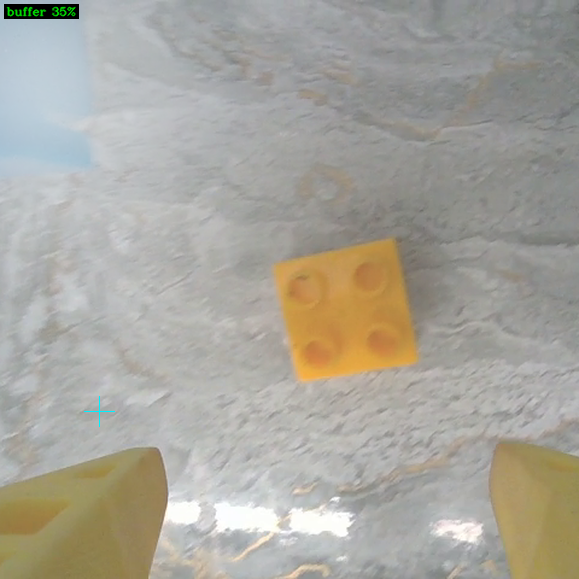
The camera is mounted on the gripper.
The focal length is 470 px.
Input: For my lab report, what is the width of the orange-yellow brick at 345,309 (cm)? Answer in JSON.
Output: {"answer_cm": 3.1}
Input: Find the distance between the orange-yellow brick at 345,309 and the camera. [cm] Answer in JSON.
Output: {"answer_cm": 11.6}
